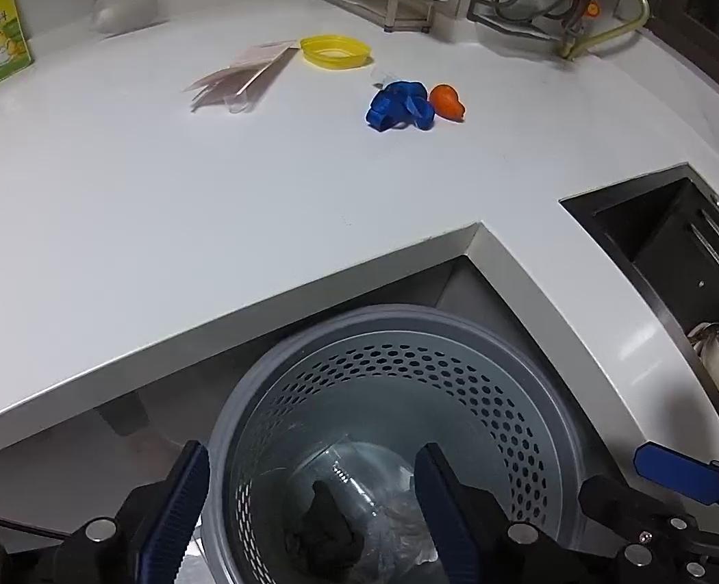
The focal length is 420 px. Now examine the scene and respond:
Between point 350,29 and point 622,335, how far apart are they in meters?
0.509

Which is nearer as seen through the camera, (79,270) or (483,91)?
(79,270)

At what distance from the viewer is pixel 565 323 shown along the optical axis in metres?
0.250

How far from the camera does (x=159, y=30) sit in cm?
47.4

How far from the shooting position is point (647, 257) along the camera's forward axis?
57.9 cm

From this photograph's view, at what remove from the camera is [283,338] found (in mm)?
281

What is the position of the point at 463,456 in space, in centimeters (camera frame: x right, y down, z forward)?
(10.9, 16.3, 39.3)

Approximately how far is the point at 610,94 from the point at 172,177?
0.715m

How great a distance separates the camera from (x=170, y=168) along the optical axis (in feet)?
0.905

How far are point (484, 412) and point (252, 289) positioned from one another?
24.0cm

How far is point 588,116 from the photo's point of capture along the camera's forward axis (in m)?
0.480

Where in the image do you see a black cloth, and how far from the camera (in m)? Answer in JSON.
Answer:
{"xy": [323, 543], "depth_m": 0.398}

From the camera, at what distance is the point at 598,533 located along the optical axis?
0.808 feet

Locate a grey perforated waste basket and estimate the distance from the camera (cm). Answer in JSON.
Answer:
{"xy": [552, 413], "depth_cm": 28.2}

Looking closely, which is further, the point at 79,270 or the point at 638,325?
the point at 638,325

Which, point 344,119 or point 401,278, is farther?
point 344,119

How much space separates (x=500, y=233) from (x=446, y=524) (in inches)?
9.21

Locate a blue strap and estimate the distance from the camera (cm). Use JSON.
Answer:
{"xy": [398, 105], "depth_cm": 33.2}

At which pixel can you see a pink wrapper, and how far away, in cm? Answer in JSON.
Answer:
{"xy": [244, 74], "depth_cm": 34.0}

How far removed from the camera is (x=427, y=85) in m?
0.417

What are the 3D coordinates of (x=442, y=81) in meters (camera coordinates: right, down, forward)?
(0.098, -0.241, 0.432)

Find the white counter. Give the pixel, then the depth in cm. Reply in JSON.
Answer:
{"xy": [107, 242], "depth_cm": 22.9}

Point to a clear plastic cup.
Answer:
[356, 485]
